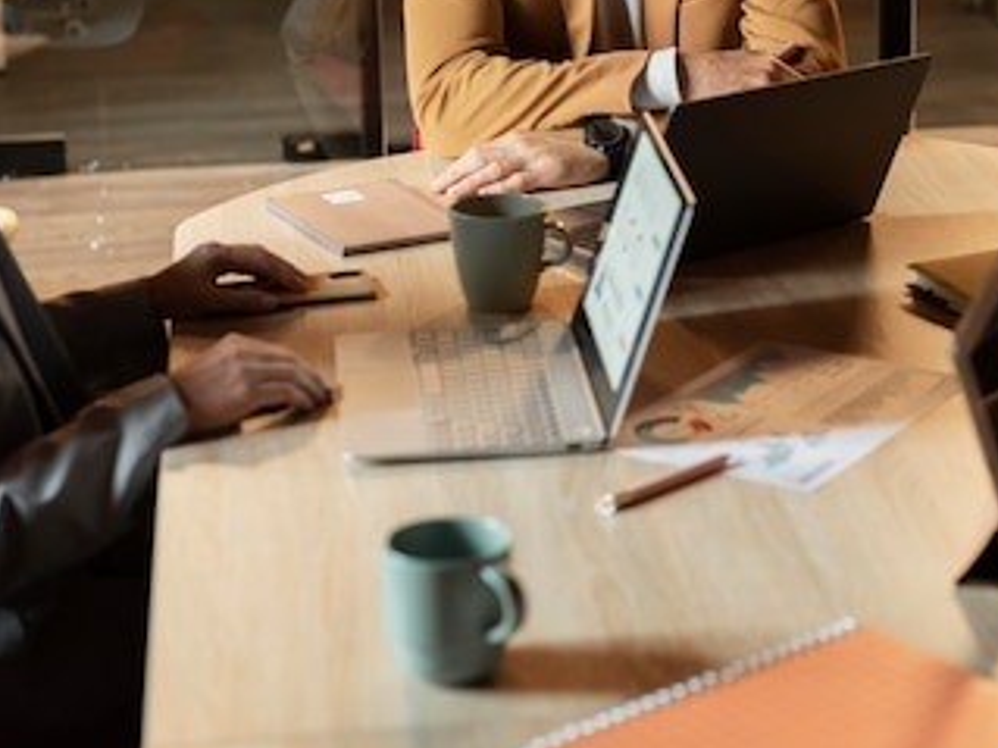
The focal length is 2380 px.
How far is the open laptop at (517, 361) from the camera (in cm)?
190.1
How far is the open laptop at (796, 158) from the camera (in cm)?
230.9
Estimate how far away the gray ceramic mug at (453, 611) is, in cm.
142.5
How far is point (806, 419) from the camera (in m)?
1.883
